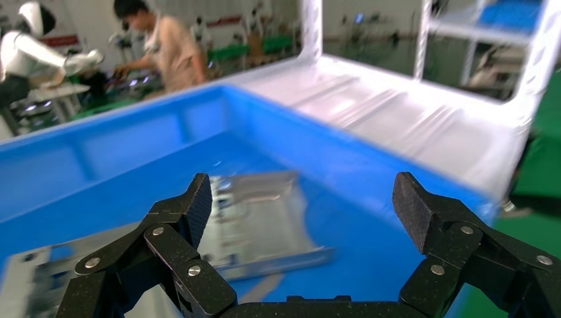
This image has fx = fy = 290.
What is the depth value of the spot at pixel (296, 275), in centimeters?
29.5cm

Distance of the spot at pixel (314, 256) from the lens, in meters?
0.301m

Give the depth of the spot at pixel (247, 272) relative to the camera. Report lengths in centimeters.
29.3cm

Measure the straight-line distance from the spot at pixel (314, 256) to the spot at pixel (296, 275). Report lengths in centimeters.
2.7cm

